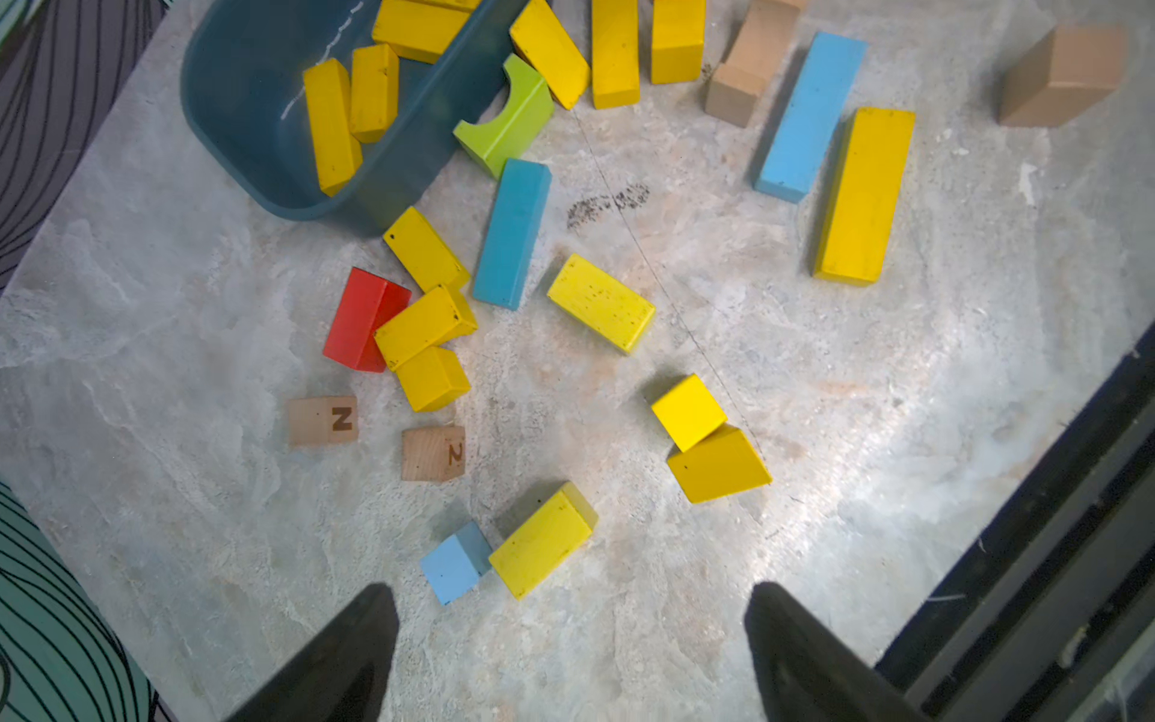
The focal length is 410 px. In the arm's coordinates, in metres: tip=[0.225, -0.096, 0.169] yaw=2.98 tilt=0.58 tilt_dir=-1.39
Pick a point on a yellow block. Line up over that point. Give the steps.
Yellow block: at (720, 465)
Going straight down, the gripper lands at: (628, 471)
Gap right in the image ≈ 0.051 m
Gap up in the image ≈ 0.008 m
Image right, in the arm's axes = (cos(yaw), sin(yaw)) = (cos(2.98), sin(2.98)) = (-0.987, 0.161)
Image up, in the arm's axes = (-sin(yaw), cos(yaw)) = (-0.161, -0.987)
Move = gap right × image right + gap up × image up = 0.051 × (-0.987, 0.161) + 0.008 × (-0.161, -0.987) = (-0.052, 0.000) m
New position = tip + move = (0.225, -0.096) + (-0.052, 0.000) = (0.173, -0.096) m
Distance to move = √((-0.052)² + 0.000²) = 0.052 m
Lined up to begin with (within 0.02 m)? 0.052 ≥ 0.02, so no
